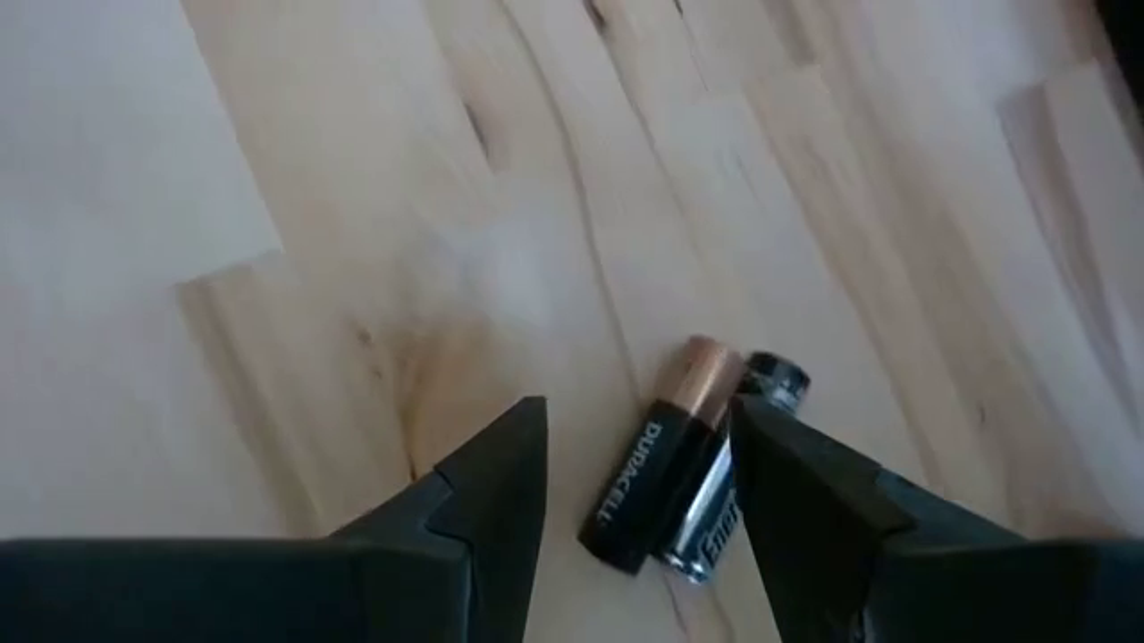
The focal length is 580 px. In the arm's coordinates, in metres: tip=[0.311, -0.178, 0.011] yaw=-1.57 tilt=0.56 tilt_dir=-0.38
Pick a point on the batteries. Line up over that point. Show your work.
Batteries: at (689, 459)
Spot straight below the gripper: (616, 422)
Error right in the image: about 0.012 m
Error up in the image: about -0.007 m
Image right, in the arm's axes = (cos(yaw), sin(yaw)) = (cos(-1.57), sin(-1.57)) = (0.001, -1.000)
Image up, in the arm's axes = (-sin(yaw), cos(yaw)) = (1.000, 0.001)
Move = error right * image right + error up * image up = 0.012 * (0.001, -1.000) + (-0.007) * (1.000, 0.001) = (-0.007, -0.012) m
New position = tip + move = (0.311, -0.178) + (-0.007, -0.012) = (0.304, -0.190) m
Length of the move = sqrt((-0.007)^2 + (-0.012)^2) = 0.014 m
Lined up before moving (within 0.02 m)? 0.014 < 0.02, so yes
